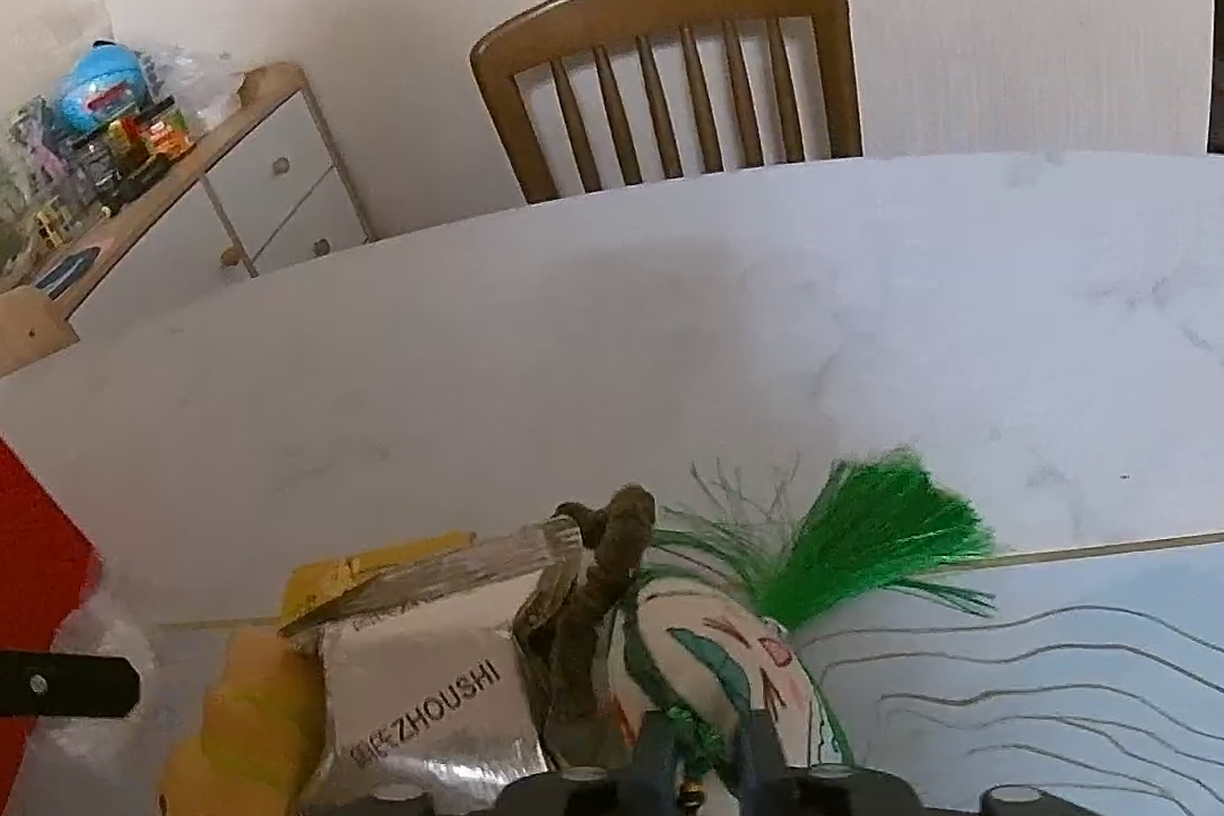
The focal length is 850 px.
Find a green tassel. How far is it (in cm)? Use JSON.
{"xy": [884, 524], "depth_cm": 25.9}
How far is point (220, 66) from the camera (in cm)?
89.2
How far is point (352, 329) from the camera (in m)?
0.433
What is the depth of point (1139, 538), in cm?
24.0
